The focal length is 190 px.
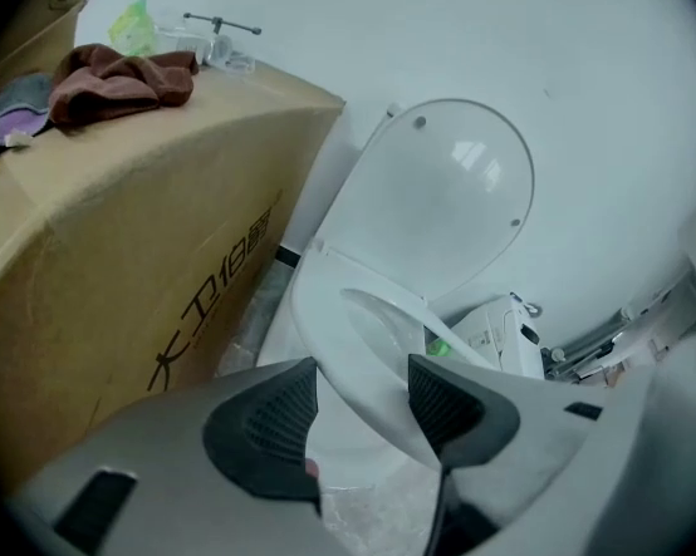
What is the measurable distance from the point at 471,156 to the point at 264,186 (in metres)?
0.32

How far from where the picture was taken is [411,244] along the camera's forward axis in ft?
1.18

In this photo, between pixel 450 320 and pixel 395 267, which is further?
pixel 450 320

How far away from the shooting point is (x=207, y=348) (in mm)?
325

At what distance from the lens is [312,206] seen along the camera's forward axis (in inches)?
23.85

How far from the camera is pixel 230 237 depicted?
0.23m

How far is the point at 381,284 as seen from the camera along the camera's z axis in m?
0.42

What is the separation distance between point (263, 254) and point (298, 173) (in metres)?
0.23

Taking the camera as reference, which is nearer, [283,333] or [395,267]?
[283,333]

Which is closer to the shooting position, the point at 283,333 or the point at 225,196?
the point at 225,196

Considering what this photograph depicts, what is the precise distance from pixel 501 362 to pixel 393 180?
75.7cm

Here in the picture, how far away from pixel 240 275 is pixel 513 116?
753 mm

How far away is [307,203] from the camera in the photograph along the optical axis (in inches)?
23.65

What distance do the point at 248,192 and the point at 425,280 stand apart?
0.39 meters

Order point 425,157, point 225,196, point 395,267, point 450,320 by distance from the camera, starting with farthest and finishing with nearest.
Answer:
1. point 450,320
2. point 395,267
3. point 425,157
4. point 225,196

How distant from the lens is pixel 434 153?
0.24 meters

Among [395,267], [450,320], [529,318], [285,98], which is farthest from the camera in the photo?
[450,320]

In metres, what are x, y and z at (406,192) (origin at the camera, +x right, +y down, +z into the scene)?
(0.096, -0.143, 0.289)

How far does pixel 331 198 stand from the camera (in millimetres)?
577

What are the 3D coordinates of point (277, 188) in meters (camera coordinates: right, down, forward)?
(-0.126, -0.154, 0.304)

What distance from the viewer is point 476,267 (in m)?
0.38

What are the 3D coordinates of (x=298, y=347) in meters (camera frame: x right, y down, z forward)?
(-0.078, 0.109, 0.288)

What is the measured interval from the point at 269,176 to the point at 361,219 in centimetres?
17.0
